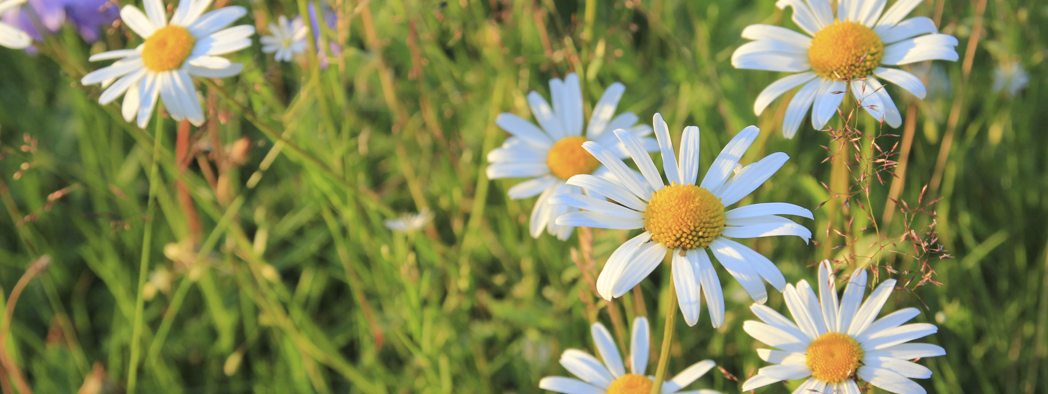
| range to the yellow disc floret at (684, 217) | 15 cm |
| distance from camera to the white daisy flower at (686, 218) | 15 cm |
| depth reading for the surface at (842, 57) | 17 cm |
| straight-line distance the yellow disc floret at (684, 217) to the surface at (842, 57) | 6 cm |
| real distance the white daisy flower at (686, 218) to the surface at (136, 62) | 13 cm |
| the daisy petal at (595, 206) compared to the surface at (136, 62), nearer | the daisy petal at (595, 206) |
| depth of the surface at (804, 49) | 18 cm |
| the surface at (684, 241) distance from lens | 15 cm |
